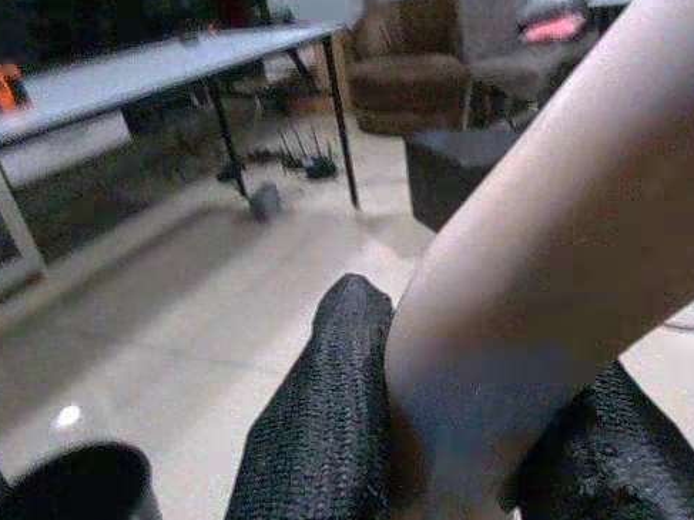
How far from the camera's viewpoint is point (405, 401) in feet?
0.223

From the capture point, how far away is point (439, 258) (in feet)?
0.224

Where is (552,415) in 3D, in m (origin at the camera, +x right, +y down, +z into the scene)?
(0.022, 0.017, 0.062)

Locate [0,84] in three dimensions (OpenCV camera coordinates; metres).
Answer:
(-0.687, -0.349, 1.212)

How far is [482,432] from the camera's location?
0.064m

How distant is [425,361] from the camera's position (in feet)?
0.213

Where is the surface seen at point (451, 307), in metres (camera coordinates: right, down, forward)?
(0.011, 0.005, 0.063)

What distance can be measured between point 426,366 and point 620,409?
2.2 cm

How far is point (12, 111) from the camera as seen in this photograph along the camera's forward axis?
1.199m

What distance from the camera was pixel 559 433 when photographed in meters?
0.060

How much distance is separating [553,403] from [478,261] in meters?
0.018

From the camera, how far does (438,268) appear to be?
6.8 cm

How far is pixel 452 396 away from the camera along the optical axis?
0.209ft

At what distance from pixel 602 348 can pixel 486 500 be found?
0.028 meters

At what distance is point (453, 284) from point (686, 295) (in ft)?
0.079

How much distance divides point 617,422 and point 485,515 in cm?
2.5

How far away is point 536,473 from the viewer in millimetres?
63
